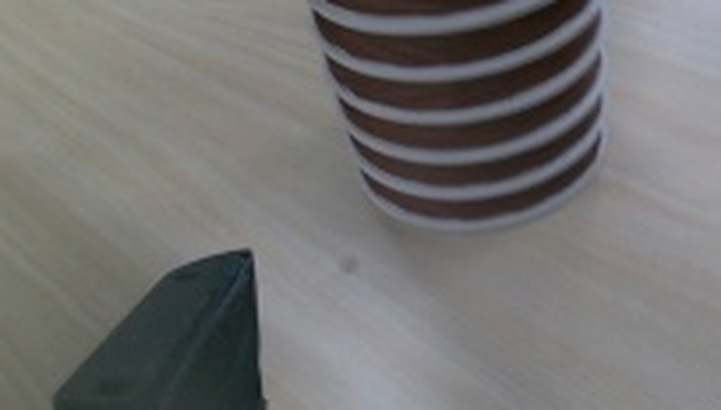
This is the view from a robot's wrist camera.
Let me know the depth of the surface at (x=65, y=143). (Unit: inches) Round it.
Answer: 13 inches
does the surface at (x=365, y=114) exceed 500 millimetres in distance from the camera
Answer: no
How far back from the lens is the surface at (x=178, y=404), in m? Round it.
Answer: 0.07 metres
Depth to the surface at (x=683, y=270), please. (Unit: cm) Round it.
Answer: 21 centimetres
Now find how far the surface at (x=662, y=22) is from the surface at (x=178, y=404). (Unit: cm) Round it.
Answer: 28 centimetres
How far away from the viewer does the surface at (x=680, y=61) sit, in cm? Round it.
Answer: 28 centimetres
